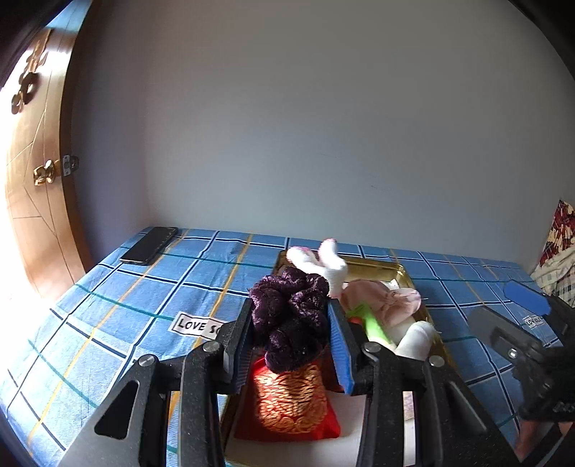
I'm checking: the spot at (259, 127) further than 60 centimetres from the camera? No
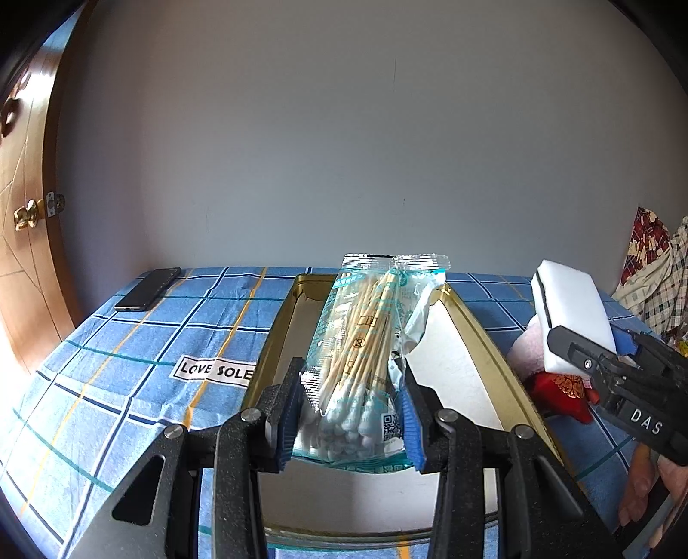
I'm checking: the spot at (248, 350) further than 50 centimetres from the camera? No
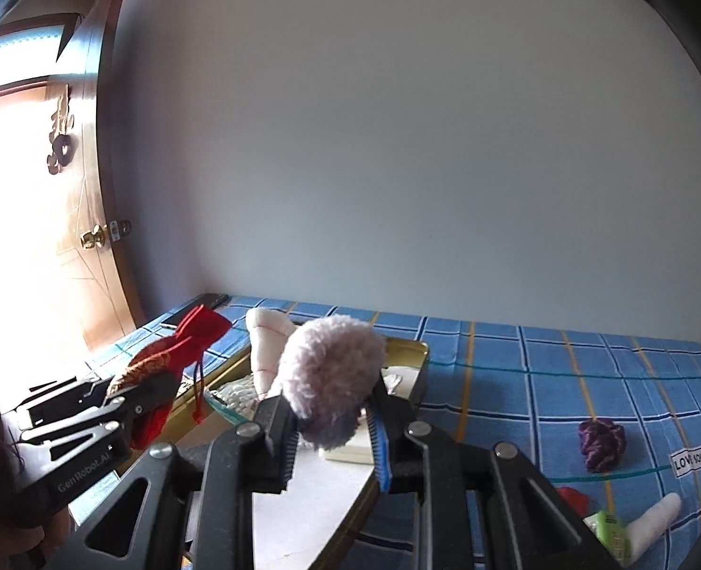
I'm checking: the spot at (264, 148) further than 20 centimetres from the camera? Yes
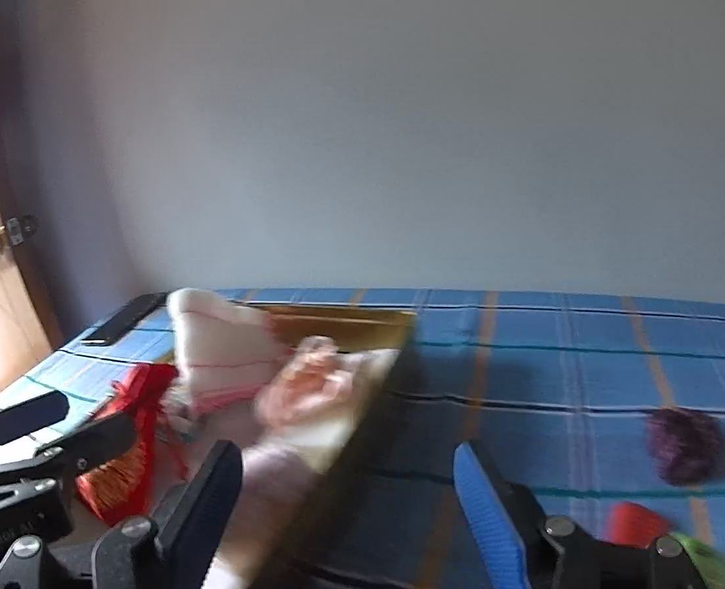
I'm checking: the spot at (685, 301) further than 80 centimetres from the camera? No
